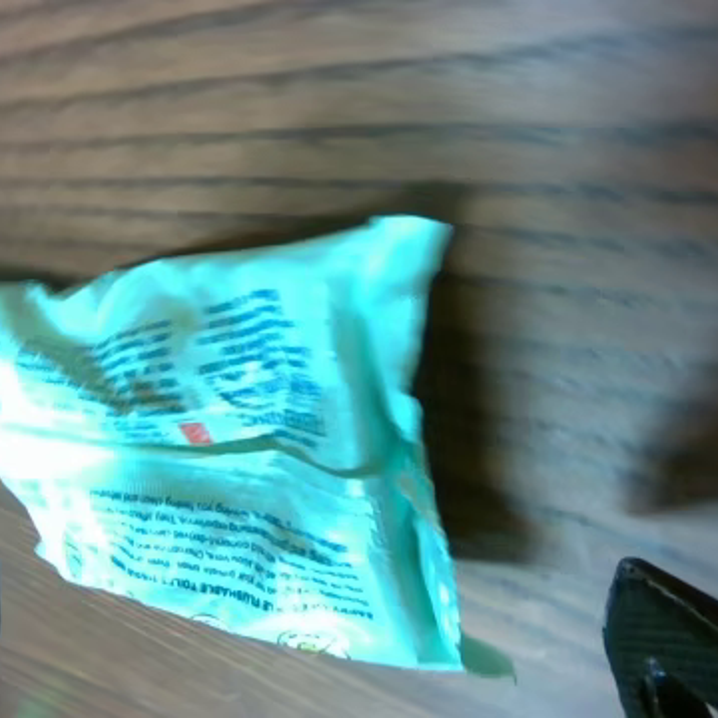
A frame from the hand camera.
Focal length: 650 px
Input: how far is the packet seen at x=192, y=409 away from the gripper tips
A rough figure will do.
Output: 4 centimetres
